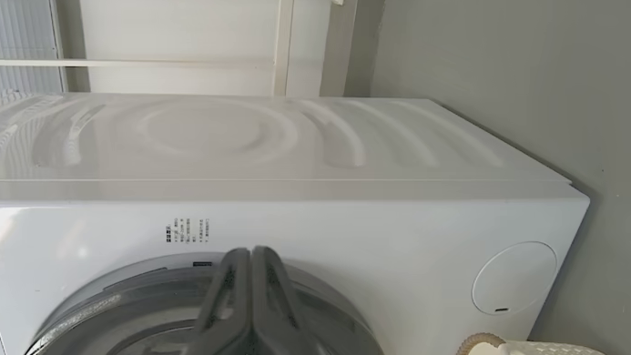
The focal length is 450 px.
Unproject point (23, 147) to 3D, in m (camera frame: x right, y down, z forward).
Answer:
(-0.339, -0.035, 0.472)

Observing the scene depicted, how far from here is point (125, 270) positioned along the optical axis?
416 millimetres

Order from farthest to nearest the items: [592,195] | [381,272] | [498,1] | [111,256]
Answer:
1. [498,1]
2. [592,195]
3. [381,272]
4. [111,256]

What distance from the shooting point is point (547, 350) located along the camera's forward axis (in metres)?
0.47

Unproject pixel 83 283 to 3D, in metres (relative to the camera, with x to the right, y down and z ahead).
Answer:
(-0.236, 0.109, 0.422)

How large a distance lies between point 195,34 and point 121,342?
3.038ft

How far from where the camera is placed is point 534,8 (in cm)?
66.6

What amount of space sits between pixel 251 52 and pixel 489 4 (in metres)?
0.64

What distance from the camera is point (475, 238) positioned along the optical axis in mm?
509

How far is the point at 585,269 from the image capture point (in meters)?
0.59

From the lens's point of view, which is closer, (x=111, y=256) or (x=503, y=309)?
(x=111, y=256)

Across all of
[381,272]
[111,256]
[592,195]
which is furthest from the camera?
[592,195]

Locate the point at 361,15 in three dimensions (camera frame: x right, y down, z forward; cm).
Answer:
(10.6, -39.2, 113.1)

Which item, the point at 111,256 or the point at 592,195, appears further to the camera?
the point at 592,195

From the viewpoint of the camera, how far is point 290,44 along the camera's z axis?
3.845 feet

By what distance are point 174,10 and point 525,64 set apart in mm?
839

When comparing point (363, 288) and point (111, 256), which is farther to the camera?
point (363, 288)

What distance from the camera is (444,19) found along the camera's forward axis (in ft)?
2.92

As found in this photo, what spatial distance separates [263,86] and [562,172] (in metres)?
0.83

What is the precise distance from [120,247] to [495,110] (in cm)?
59.4

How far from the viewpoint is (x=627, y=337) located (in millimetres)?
526

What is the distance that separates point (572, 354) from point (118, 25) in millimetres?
1138

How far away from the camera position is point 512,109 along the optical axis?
705mm
